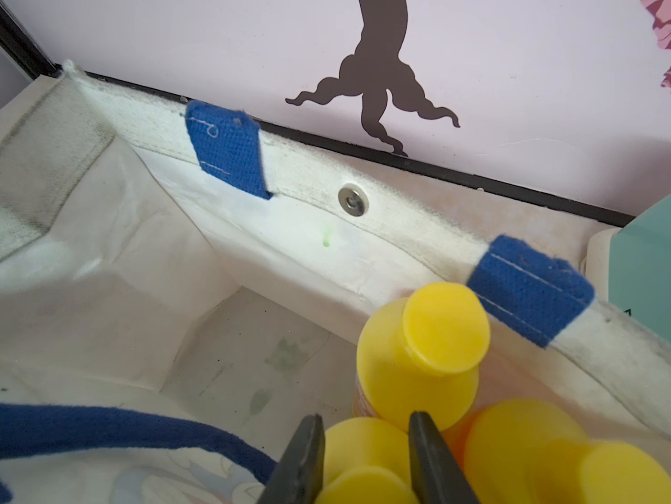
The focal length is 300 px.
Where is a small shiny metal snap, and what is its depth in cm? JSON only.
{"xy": [353, 199], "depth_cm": 13.4}
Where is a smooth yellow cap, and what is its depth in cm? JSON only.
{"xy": [446, 323], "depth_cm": 9.9}
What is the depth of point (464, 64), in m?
0.355
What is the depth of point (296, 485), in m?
0.060
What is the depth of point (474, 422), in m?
0.130
